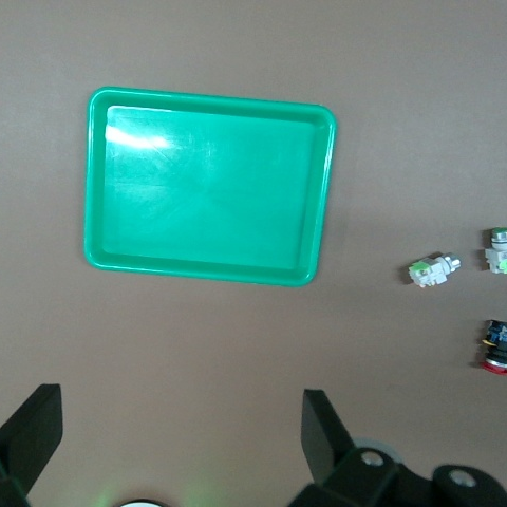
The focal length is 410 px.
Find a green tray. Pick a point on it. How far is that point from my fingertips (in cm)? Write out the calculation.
Where the fingertips would meet: pixel (182, 412), depth ≈ 16.4 cm
Green tray: pixel (209, 98), depth ≈ 54.7 cm
Forward = object depth - fingertip depth = 54.7 - 16.4 = 38.3 cm
Right of the fingertips ≈ 1.2 cm
Down from the fingertips ≈ -27.6 cm
Total distance = sqrt(forward^2 + right^2 + down^2) = sqrt(38.3^2 + 1.2^2 + (-27.6)^2) = 47.2 cm
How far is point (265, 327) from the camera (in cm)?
63.9
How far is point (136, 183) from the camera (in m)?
0.596
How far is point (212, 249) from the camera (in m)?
0.615
